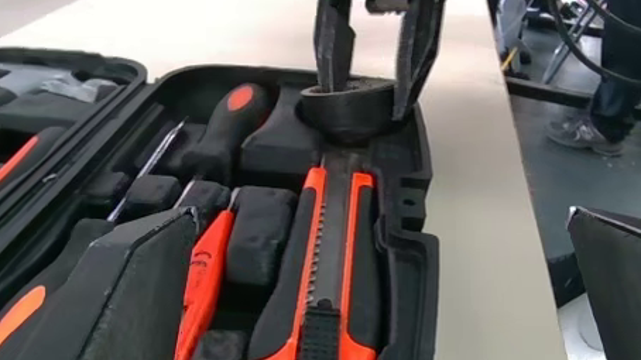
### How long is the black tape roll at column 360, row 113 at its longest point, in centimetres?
4.8 centimetres

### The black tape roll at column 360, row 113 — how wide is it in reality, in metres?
0.026 metres

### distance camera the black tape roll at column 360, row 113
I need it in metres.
0.263 metres

